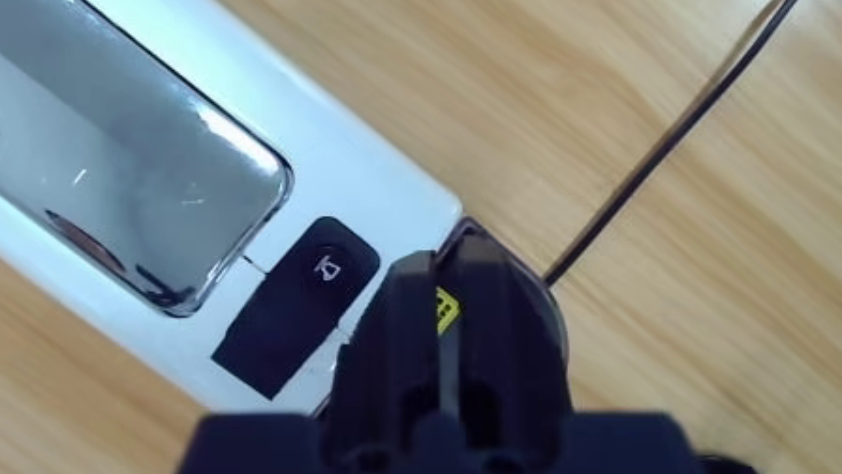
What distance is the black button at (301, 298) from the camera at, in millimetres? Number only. 142
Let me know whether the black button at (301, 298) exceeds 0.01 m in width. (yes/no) yes
